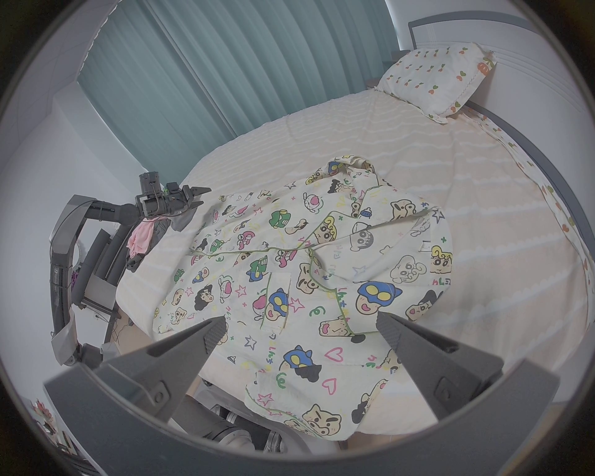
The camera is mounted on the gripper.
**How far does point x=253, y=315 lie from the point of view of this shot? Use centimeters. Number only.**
24.2

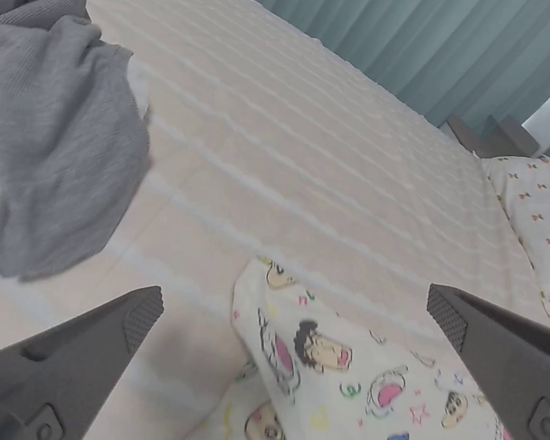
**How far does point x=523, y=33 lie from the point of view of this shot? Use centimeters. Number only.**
85.1

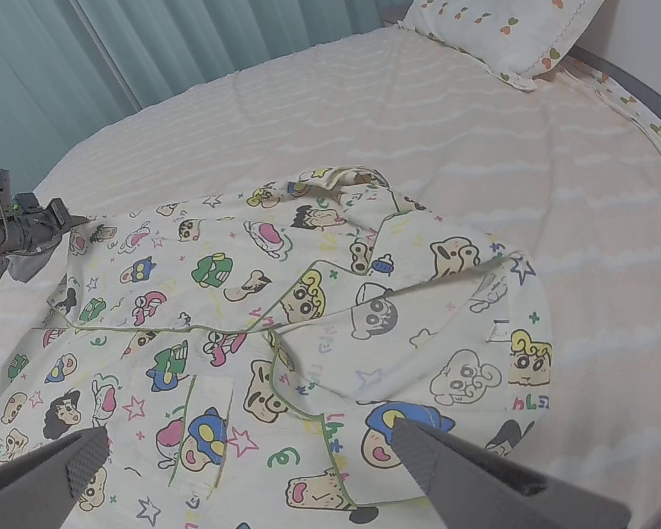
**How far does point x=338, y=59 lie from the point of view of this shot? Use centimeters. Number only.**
79.6

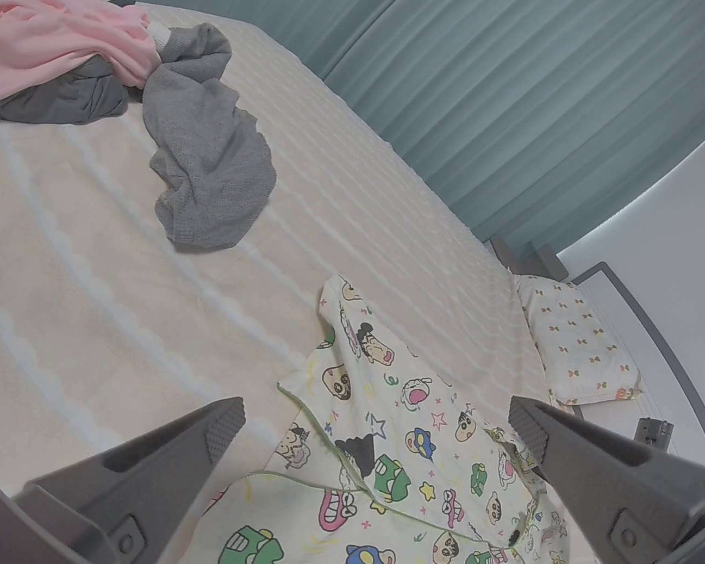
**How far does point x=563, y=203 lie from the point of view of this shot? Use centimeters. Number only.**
132.9

